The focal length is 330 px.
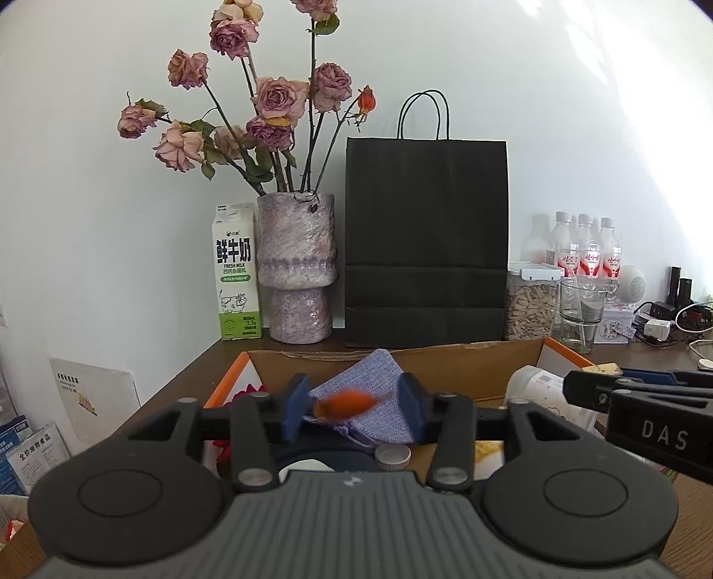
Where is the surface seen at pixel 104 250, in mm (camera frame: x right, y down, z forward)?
(-617, -116, 648)

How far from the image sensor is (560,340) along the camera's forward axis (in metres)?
0.482

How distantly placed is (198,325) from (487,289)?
22.76 inches

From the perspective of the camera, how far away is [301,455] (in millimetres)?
189

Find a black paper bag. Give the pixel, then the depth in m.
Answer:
[425, 240], 0.492 m

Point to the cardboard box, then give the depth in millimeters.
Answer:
(401,352), 324 millimeters

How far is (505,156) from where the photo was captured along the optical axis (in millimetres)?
437

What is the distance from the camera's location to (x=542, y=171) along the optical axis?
0.547m

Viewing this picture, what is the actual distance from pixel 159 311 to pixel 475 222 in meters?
0.675

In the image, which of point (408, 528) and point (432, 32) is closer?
point (408, 528)

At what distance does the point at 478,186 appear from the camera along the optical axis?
46.2 cm

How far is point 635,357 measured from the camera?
400mm

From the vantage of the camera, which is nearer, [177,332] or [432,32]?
[432,32]

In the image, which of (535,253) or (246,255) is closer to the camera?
(246,255)

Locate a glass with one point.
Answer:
(579,312)

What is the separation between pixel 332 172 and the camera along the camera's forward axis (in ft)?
1.852

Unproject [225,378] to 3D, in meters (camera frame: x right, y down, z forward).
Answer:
(-0.106, 0.067, 0.256)

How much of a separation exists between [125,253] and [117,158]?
0.776 feet

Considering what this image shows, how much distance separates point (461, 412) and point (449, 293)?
432 millimetres

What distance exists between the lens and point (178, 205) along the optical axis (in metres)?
0.614

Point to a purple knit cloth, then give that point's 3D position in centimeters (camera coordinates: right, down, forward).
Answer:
(379, 378), at (2.3, 7.4, 30.2)

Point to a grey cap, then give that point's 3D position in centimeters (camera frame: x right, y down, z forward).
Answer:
[392, 458], at (3.1, 12.6, 24.1)

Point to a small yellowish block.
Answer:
[601,368]
